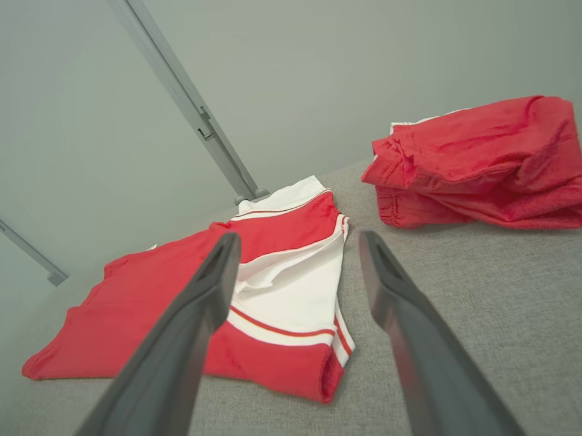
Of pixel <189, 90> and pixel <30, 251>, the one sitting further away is pixel <30, 251>.
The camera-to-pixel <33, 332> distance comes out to 21 inches.
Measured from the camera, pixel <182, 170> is 32 inches away.
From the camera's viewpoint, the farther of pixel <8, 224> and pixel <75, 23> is pixel <8, 224>.
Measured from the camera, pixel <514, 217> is 8 inches away.
